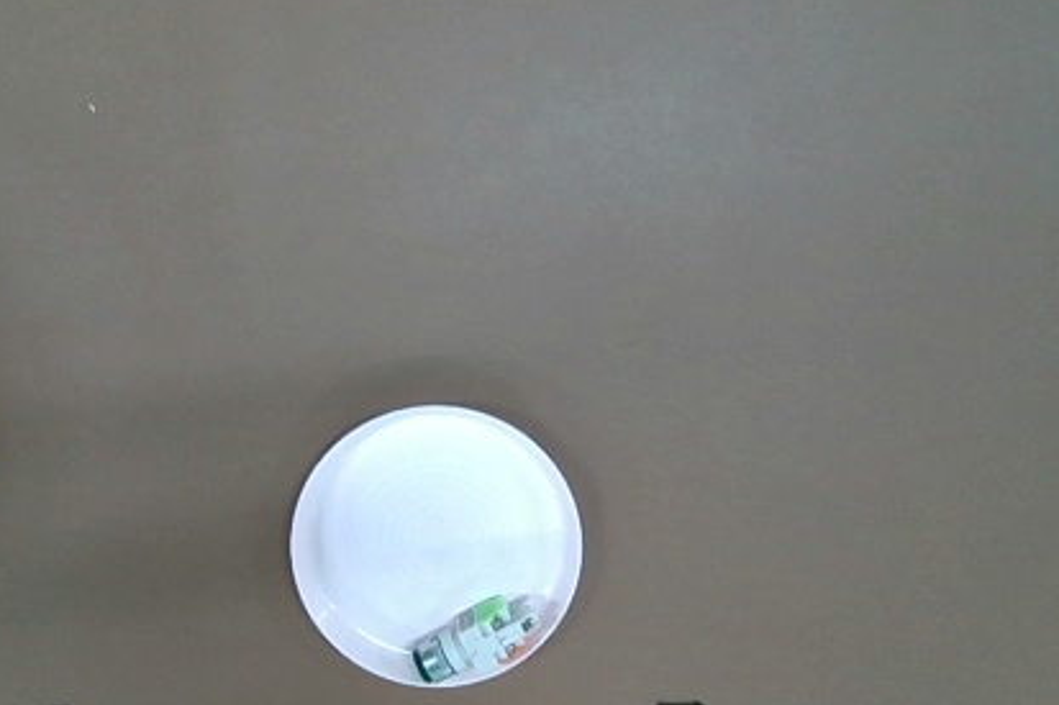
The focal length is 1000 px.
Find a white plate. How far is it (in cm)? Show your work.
Pixel: (432, 511)
Opposite edges: (336, 646), (535, 447)
Size in pixels = sqrt((535 - 336)**2 + (646 - 447)**2) = 281 px
Real size ~ 18.4 cm
Depth = focal length * real size / size in pixels = 1000 * 18.4 / 281 = 65.5 cm
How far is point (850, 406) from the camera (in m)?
0.630
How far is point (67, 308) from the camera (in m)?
0.631
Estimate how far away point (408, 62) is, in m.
0.608
